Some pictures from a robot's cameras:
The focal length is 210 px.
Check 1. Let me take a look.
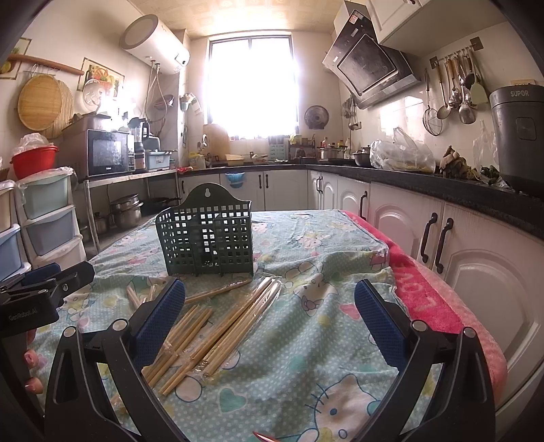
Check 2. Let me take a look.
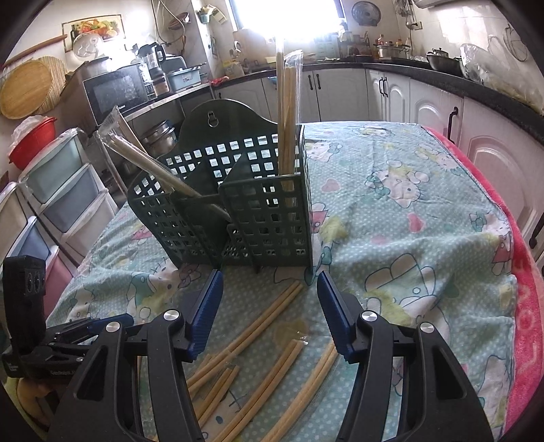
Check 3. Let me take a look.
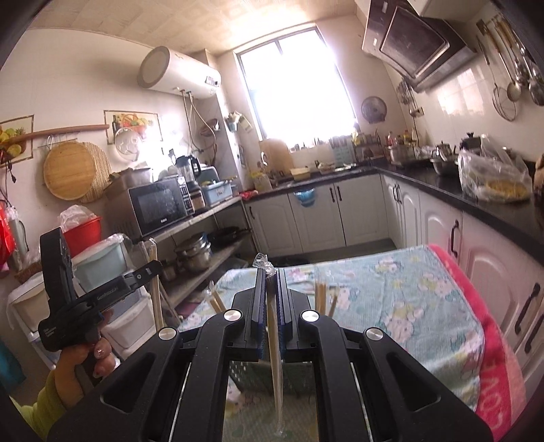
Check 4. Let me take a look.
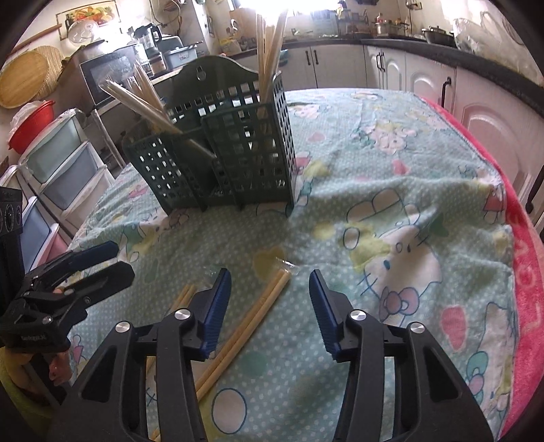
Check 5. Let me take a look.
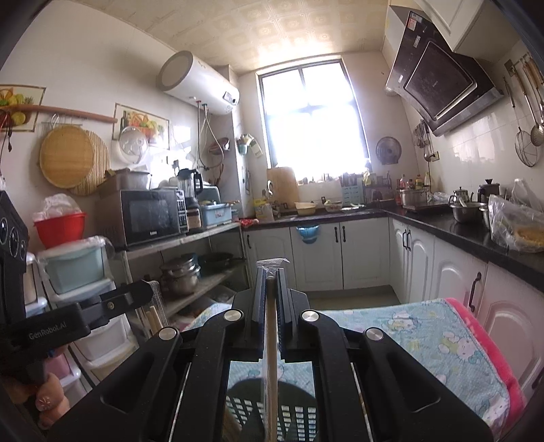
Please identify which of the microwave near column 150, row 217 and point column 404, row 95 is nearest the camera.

microwave near column 150, row 217

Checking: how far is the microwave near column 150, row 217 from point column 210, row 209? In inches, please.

24.0

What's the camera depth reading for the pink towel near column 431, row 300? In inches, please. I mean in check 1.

9.5

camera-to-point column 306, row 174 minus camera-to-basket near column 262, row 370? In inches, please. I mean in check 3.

70.2

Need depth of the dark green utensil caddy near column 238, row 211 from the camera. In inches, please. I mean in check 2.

6.6

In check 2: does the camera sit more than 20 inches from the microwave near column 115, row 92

yes

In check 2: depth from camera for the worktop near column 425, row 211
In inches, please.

8.6

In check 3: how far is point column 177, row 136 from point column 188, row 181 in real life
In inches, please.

28.0

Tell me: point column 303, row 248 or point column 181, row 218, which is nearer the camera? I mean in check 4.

point column 303, row 248

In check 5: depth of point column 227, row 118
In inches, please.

80.6

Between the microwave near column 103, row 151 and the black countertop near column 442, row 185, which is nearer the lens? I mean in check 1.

black countertop

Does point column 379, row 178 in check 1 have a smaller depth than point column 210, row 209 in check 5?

yes

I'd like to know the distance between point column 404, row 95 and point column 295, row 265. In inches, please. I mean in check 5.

66.7

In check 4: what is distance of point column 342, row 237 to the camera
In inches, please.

6.7

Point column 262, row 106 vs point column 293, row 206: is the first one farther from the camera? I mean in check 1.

yes

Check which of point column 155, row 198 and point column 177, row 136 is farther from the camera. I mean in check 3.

point column 177, row 136

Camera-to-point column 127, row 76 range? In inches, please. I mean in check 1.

47.9

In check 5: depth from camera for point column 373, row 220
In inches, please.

59.2

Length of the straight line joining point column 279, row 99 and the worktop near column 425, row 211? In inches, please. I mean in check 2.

8.8

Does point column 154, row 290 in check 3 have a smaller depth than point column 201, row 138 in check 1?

yes

